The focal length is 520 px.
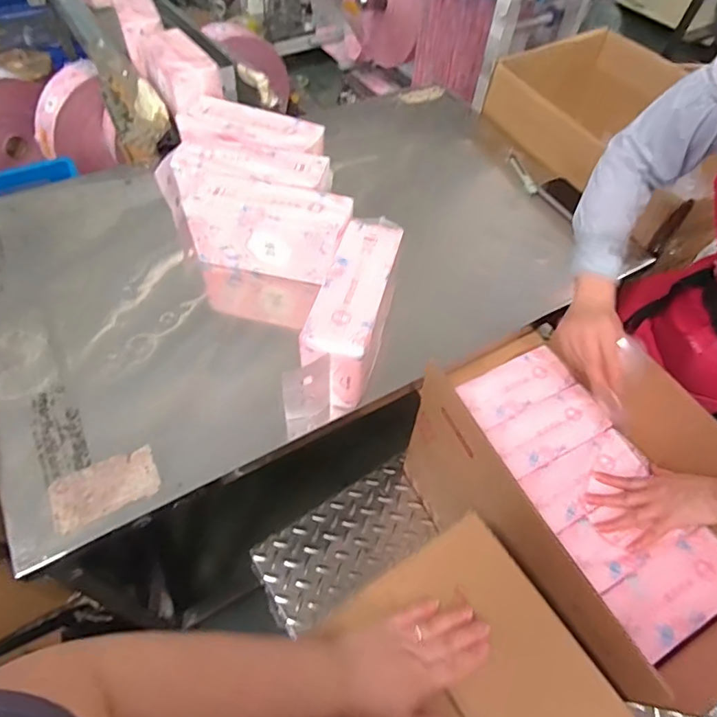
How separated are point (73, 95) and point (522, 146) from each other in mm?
1686

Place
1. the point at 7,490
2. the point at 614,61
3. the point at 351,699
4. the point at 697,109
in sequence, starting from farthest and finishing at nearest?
the point at 614,61, the point at 7,490, the point at 697,109, the point at 351,699

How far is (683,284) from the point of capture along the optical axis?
0.748m

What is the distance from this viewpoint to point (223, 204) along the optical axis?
0.834 metres

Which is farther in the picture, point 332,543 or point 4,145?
point 4,145

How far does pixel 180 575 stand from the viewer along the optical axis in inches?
55.70

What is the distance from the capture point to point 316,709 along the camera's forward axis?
1.425ft

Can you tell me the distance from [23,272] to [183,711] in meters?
0.809

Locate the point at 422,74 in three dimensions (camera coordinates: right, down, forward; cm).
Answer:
(27.1, -119.8, 214.4)

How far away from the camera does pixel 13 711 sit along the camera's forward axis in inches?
10.90

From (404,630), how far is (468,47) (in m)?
2.015

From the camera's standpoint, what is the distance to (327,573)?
94.6 cm

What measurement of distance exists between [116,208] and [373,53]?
189.2 cm

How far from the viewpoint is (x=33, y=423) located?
2.399ft

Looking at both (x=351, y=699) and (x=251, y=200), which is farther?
(x=251, y=200)

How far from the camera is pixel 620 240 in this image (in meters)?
0.722

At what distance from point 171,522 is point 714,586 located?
3.650 feet

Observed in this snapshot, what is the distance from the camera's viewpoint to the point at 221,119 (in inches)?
37.58

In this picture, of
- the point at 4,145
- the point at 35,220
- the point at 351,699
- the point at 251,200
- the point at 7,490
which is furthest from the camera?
the point at 4,145

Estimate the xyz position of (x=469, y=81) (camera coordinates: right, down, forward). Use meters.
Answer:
(0.428, -1.070, 1.961)

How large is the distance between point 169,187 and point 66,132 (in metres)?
1.427

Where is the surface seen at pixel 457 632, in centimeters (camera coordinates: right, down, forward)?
(9.7, 26.8, 51.5)

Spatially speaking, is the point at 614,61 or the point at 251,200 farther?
the point at 614,61
